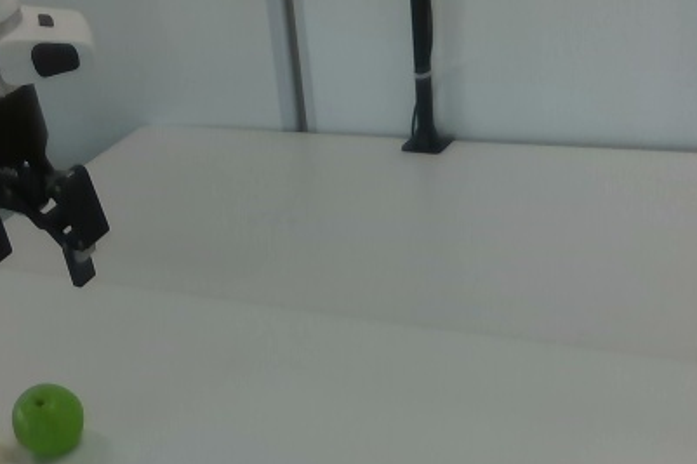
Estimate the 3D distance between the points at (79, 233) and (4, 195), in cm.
6.6
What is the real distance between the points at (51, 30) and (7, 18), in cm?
3.1
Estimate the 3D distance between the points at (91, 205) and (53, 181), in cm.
3.3
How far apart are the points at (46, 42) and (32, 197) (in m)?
0.124
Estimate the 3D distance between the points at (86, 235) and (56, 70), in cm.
12.4
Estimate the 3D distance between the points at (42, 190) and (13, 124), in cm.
5.7
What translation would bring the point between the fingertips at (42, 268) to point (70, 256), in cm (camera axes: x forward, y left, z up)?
-4.9, -3.3, 0.5
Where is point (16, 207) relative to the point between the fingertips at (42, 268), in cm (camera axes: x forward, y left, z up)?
-5.4, 0.8, 4.3
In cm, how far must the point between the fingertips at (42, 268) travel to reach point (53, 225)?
7.6
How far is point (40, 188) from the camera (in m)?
0.797
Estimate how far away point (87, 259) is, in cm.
83.9
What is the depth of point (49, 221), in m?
0.812
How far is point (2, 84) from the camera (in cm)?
73.7
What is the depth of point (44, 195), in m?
0.807
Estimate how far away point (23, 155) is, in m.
0.779
